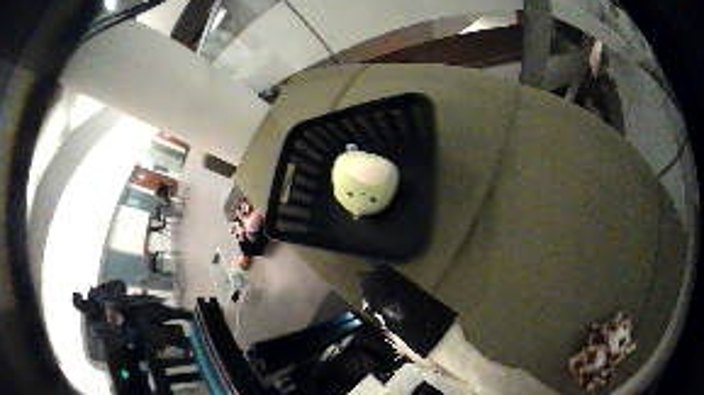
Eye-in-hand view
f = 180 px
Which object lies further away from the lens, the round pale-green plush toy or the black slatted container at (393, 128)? black slatted container
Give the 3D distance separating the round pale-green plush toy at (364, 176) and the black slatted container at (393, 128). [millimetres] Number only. 156
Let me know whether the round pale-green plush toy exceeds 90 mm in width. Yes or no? yes
